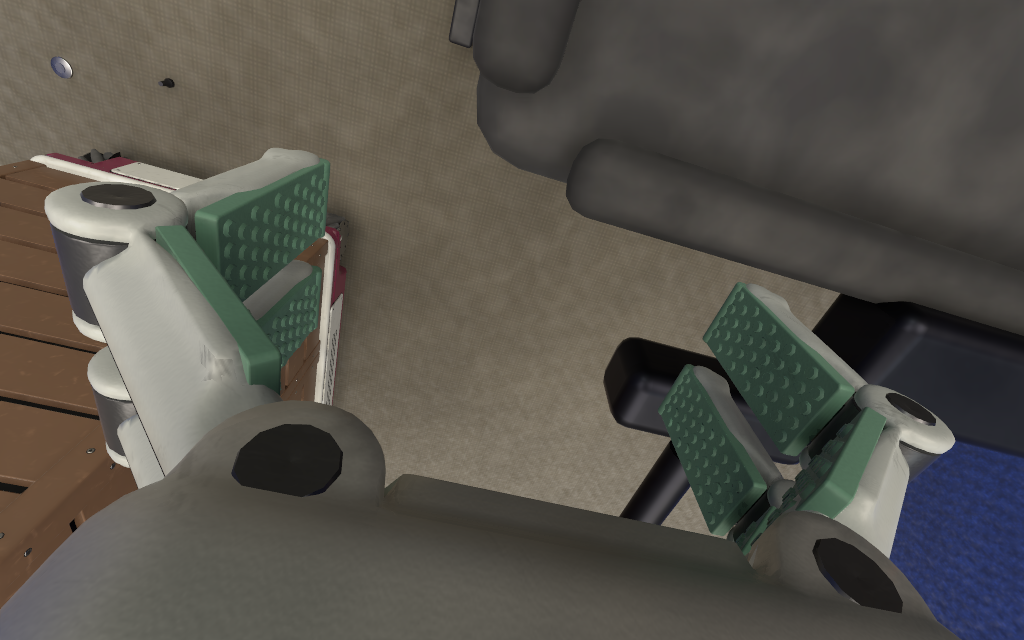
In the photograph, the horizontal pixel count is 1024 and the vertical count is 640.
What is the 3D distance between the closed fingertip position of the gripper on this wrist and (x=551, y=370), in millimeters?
1040

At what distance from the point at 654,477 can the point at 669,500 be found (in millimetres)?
12

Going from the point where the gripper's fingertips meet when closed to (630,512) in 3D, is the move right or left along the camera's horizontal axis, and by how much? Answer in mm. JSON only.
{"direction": "right", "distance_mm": 56}

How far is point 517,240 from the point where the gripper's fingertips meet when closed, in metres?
0.859

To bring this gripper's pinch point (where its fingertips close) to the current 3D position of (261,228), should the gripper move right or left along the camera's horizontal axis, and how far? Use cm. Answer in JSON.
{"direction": "left", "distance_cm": 5.0}

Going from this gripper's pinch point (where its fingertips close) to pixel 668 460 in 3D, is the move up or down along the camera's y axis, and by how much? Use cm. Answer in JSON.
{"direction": "down", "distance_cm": 6.7}

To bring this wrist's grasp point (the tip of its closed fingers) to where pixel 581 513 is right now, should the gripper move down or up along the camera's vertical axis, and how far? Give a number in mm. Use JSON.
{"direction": "down", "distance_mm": 25}

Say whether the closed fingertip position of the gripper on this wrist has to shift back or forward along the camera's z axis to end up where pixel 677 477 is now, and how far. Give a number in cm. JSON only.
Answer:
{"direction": "forward", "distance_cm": 6.6}

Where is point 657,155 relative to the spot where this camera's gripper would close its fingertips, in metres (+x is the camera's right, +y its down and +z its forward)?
(0.047, -0.051, 0.020)

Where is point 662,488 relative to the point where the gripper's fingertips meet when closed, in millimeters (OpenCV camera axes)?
(66, 81, 72)

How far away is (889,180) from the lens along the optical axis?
0.540ft

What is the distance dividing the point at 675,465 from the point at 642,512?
3.4cm

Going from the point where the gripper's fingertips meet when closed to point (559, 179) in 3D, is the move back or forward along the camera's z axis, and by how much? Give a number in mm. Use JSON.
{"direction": "forward", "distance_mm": 50}

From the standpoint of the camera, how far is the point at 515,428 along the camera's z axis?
49.85 inches

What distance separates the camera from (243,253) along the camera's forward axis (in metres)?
0.079

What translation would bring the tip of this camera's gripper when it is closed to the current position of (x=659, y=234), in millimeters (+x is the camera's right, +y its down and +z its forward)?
(50, -26, 28)

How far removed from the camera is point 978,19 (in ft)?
0.455

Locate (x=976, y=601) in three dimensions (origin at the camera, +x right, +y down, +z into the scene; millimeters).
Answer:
(1051, 637, 1000)

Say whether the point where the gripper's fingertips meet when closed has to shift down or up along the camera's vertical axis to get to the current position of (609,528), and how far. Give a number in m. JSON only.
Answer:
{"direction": "down", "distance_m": 0.026}
